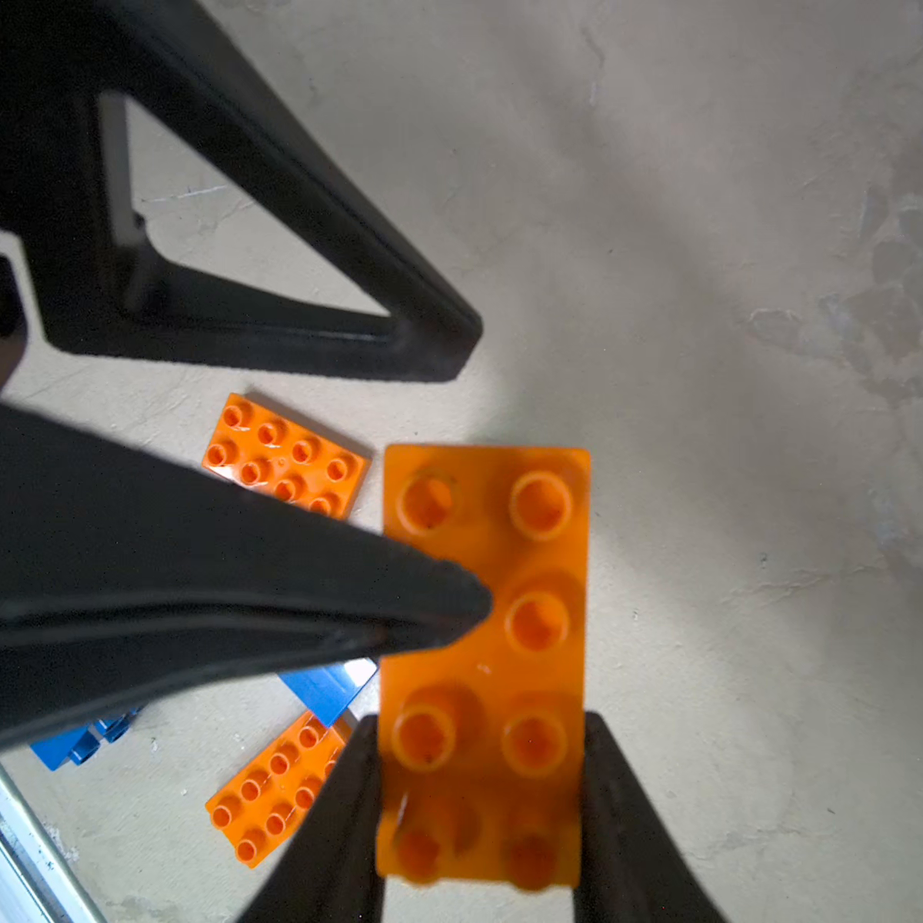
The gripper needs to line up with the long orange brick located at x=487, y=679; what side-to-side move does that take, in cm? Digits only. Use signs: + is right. 0.1
